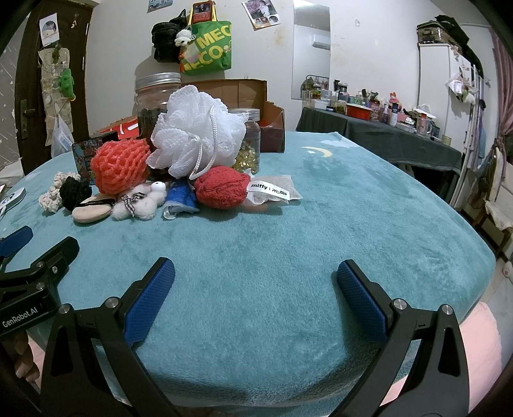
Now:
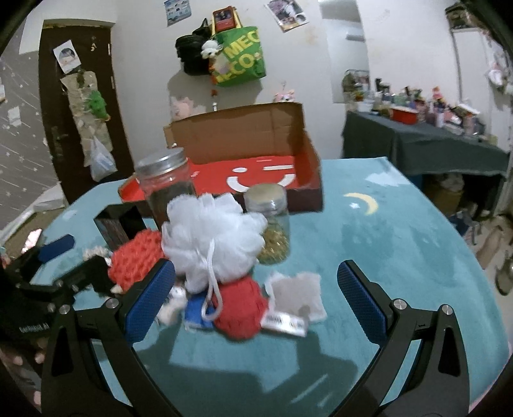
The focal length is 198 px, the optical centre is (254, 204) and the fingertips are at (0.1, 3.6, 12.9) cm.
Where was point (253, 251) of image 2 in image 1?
[237, 136]
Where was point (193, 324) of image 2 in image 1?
[174, 206]
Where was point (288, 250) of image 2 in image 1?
[257, 168]
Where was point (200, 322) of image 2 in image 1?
[182, 201]
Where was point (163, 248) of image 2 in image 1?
[155, 135]
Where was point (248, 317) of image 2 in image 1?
[235, 181]
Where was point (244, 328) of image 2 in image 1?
[231, 190]
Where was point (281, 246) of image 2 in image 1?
[252, 162]
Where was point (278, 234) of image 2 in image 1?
[249, 152]
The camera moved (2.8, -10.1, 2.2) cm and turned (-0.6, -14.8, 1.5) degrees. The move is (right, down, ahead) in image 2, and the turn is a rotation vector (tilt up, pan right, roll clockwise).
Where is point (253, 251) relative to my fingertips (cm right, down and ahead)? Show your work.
Same point in image 1: (237, 136)
Lens distortion: small
With the camera's turn undone = (237, 136) rotated by (0.6, 14.8, -1.5) degrees = (287, 133)
Shift in y = 133 − 251 = -118 px
Pixels from centre = 133 − 204 = -71 px
Depth = (focal length × move down − pixels from centre × move ahead) / shift = (198 × (-10.1) − (-71) × 2.2) / (-118) = (-1999.8 − (-156.2)) / (-118) = -1843.6 / (-118) = 15.6 cm
Right of the camera = (x − centre x) × depth / focal length = (253 − 254) × 15.6 / 198 = -0.1 cm
Down from the camera = (y − centre y) × depth / focal length = (251 − 204) × 15.6 / 198 = 3.7 cm
From the fingertips = (right, down, depth) − fingertips = (-0.1, 3.7, 15.6) − (0.1, 3.6, 12.9) = (-0.2, 0.1, 2.7) cm
Between the fingers? no
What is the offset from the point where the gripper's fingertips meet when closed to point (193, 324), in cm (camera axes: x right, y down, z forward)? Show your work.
Same point in image 1: (174, 206)
Lens distortion: too large to triangulate
Estimated depth ≈ 13.8 cm
Right of the camera ≈ -5.2 cm
Down from the camera ≈ 10.0 cm
From the fingertips = (right, down, depth) − fingertips = (-5.2, 10.0, 13.8) − (0.1, 3.6, 12.9) = (-5.3, 6.4, 0.9) cm
Between the fingers? no
